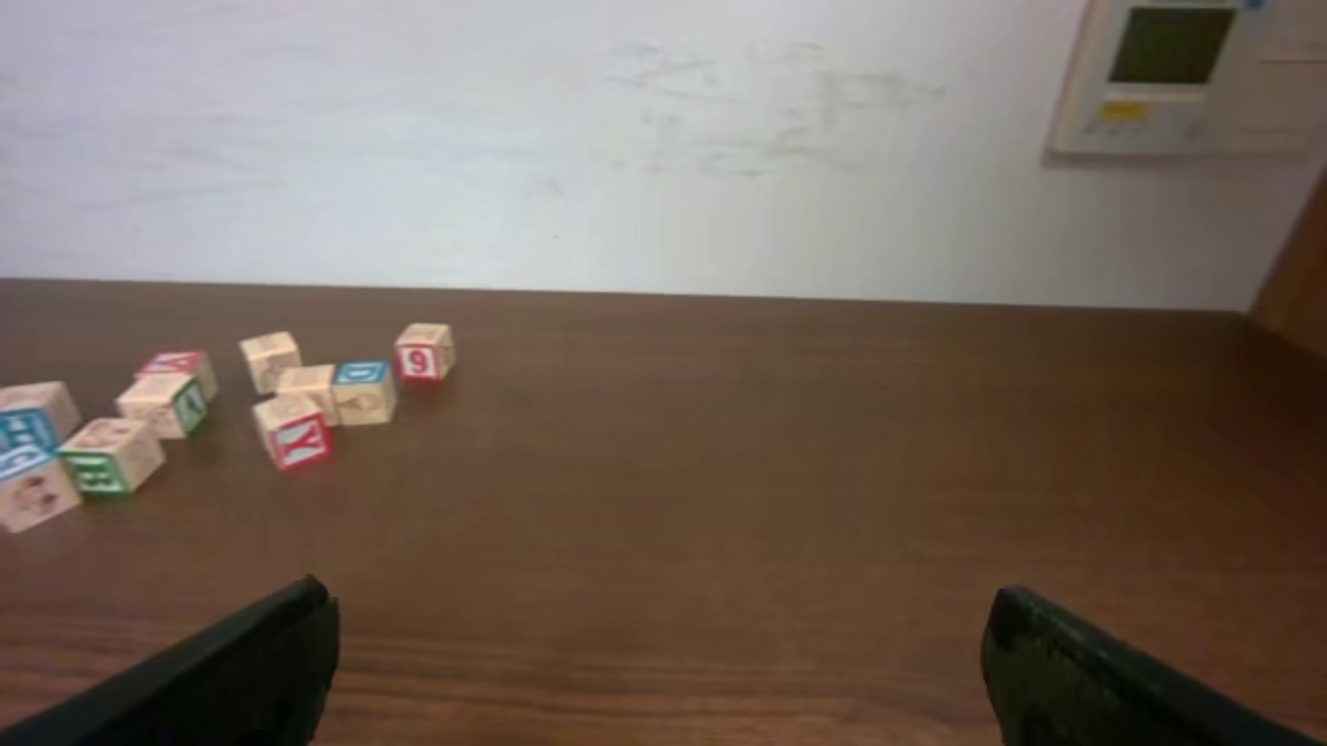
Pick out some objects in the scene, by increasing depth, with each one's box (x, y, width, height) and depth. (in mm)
wooden alphabet block: [60, 419, 106, 78]; 353 mm
wooden alphabet block: [253, 396, 79, 74]; 381 mm
wooden alphabet block: [116, 373, 91, 66]; 397 mm
wooden alphabet block: [276, 365, 64, 62]; 413 mm
wooden alphabet block: [334, 361, 62, 64]; 419 mm
wooden alphabet block: [137, 350, 81, 52]; 435 mm
wooden alphabet block: [241, 332, 62, 62]; 447 mm
wooden alphabet block: [396, 323, 60, 58]; 469 mm
white wall control panel: [1051, 0, 276, 155]; 519 mm

